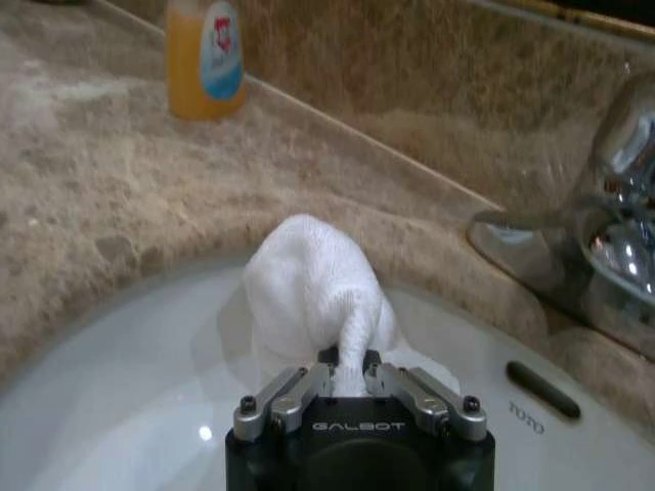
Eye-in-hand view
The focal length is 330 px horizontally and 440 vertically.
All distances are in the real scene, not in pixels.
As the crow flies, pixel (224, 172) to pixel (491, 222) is 21.9 cm.
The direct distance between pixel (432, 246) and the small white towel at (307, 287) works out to 11.6 cm.
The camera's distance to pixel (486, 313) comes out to 23.4 cm.
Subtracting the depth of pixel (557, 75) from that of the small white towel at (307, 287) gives -6.2 cm.
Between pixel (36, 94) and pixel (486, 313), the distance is 41.4 cm.
